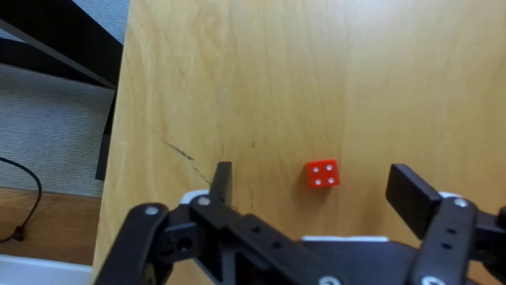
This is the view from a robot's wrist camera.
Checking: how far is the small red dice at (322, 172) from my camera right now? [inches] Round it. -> Around 6 inches.
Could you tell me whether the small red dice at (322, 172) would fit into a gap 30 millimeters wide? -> Yes
